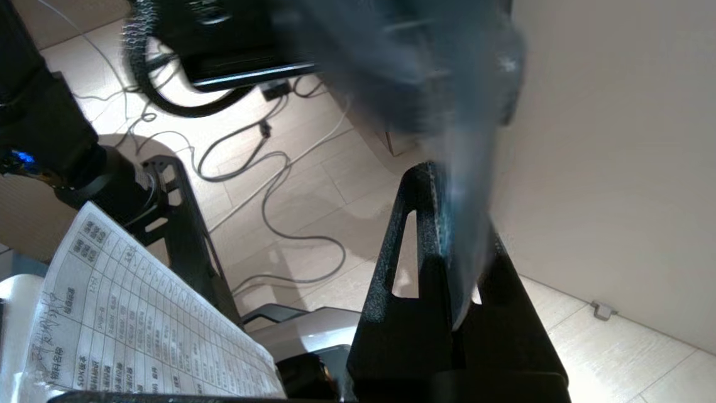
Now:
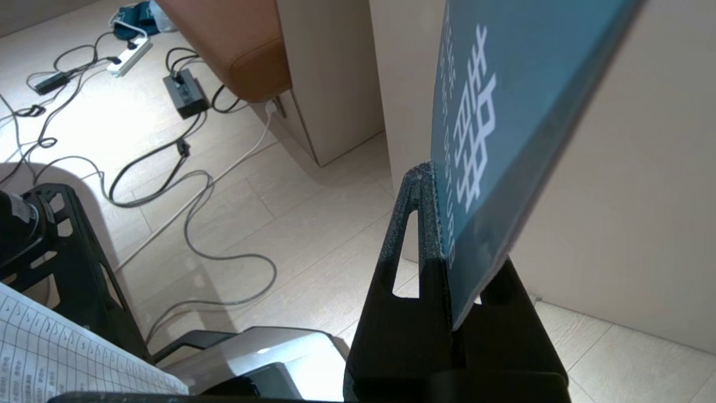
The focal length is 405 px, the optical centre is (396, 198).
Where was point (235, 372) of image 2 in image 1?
[307, 348]
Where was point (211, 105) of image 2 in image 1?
[292, 90]
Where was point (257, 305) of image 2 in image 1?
[325, 285]
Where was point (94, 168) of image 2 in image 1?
[187, 143]
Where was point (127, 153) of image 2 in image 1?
[216, 131]
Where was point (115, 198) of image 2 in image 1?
[203, 172]
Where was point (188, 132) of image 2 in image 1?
[270, 114]
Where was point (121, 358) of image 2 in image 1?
[222, 323]
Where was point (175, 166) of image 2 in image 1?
[256, 146]
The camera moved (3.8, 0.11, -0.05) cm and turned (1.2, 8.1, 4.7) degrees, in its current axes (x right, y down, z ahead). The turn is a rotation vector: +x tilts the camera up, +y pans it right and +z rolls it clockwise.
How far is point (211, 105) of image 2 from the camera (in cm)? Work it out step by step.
Match in image 1: (292, 90)
Lens distortion: small
Without the rotation = (292, 90) rotated by (-1.2, -8.1, -4.7) degrees = (220, 106)
Disparity in x = 220 - 211 = 9 px, too small to triangulate
Depth by eye ≈ 145.0 cm
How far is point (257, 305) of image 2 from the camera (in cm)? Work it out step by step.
Match in image 1: (325, 285)
Lens distortion: small
Without the rotation = (325, 285) rotated by (-1.2, -8.1, -4.7) degrees = (272, 305)
Disparity in x = 272 - 257 = 15 px
Pixels from centre = 272 - 396 = -124 px
Depth = (focal length · move right - pixels from centre · move ahead) / disparity = (405 · 3.8 - (-124) · (-0.05)) / 15 = (1539 - 6.2) / 15 = 1532.8 / 15 = 102.2 cm
